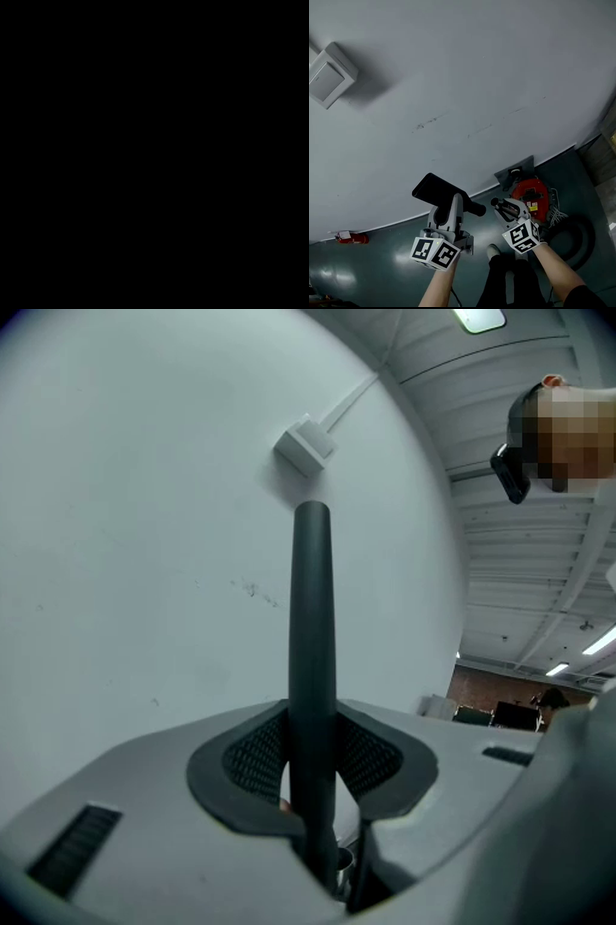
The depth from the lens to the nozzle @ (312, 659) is 3.9 in.
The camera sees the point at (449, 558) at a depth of 37.3 in.
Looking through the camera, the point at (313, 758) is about 3.4 in away.
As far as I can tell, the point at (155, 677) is 7.0 in from the camera.
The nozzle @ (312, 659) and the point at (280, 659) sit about 7.9 in from each other.
